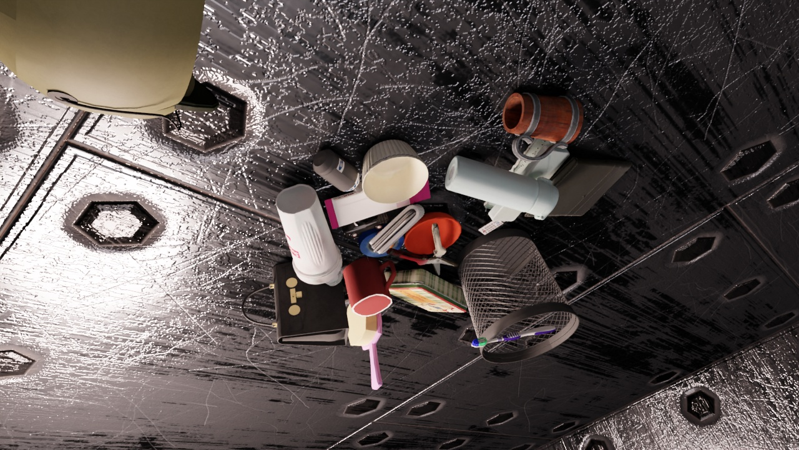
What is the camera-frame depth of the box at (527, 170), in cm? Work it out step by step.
Opposite edges: (551, 143), (491, 219)
Actual span across the line of sight ~ 19.1 cm
Apparent span = sqrt((551 - 491)**2 + (219 - 143)**2) = 97 px
Focal length ~ 570 px
Depth = focal length * actual span / apparent span = 570 * 19.1 / 97 = 112.2 cm
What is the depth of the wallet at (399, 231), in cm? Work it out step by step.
Opposite edges: (373, 251), (420, 205)
Actual span across the line of sight ~ 12.5 cm
Apparent span = sqrt((420 - 373)**2 + (251 - 205)**2) = 66 px
Depth = focal length * actual span / apparent span = 570 * 12.5 / 66 = 108.0 cm
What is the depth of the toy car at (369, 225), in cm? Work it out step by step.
Opposite edges: (344, 233), (388, 216)
Actual span across the line of sight ~ 9.0 cm
Apparent span = sqrt((388 - 344)**2 + (233 - 216)**2) = 47 px
Depth = focal length * actual span / apparent span = 570 * 9.0 / 47 = 109.1 cm
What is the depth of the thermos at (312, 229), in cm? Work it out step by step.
Opposite edges: (296, 184), (330, 286)
Actual span across the line of sight ~ 19.8 cm
Apparent span = sqrt((330 - 296)**2 + (286 - 184)**2) = 108 px
Depth = focal length * actual span / apparent span = 570 * 19.8 / 108 = 104.5 cm
